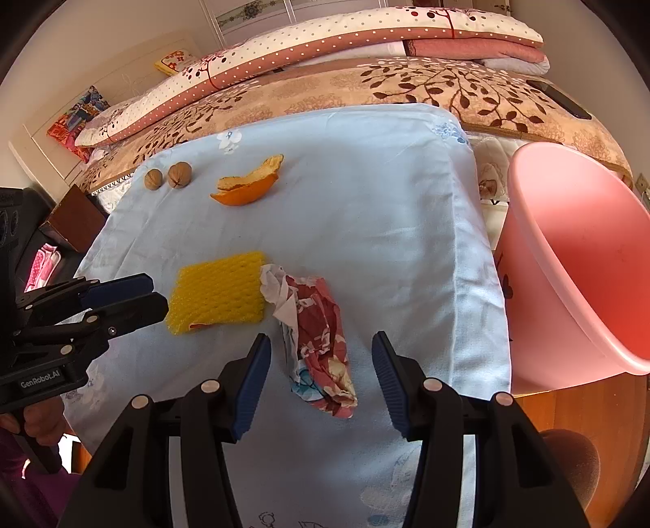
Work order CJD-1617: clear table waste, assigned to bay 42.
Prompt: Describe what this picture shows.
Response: Black gripper jaws reach over a light blue cloth holding two walnuts, a piece of orange peel, a yellow sponge-like pad and a crumpled wrapper, with a pink bin at the right and a bed behind.

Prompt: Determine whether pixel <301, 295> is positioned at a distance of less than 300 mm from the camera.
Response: yes

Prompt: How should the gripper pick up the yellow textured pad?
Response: Pinch it gently by opposite edges.

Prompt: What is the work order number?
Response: The work order number is CJD-1617.

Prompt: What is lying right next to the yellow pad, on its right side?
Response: A crumpled red and white patterned wrapper is next to it.

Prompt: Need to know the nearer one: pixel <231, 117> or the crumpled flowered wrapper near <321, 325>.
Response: crumpled flowered wrapper near <321, 325>

